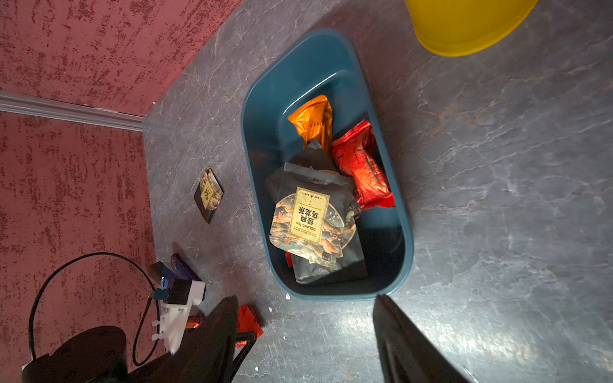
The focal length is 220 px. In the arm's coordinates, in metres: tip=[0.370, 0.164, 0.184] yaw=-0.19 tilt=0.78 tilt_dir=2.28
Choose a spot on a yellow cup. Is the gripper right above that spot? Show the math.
Yellow cup: pixel (458, 27)
Going straight down, the gripper lands at: (400, 239)
Gap right in the picture: about 0.049 m
Gap up in the picture: about 0.163 m
Picture right, in the arm's axes = (cos(yaw), sin(yaw)) = (cos(-0.19), sin(-0.19)) = (0.982, -0.189)
Picture up, in the arm's axes = (-sin(yaw), cos(yaw)) = (0.189, 0.982)
Move = gap right * picture right + gap up * picture up = 0.049 * (0.982, -0.189) + 0.163 * (0.189, 0.982) = (0.079, 0.151) m
Goal = tip + move = (0.370, 0.164) + (0.079, 0.151) = (0.449, 0.315) m
Distance to move = sqrt(0.079^2 + 0.151^2) = 0.170 m
Lined up (within 0.02 m)? 0.170 >= 0.02, so no
